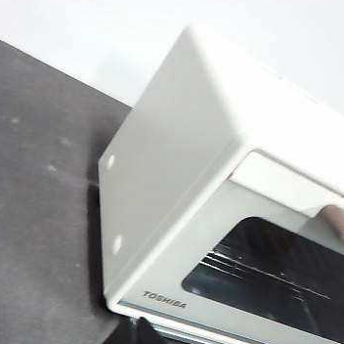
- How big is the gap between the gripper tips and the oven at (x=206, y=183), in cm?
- 18 cm
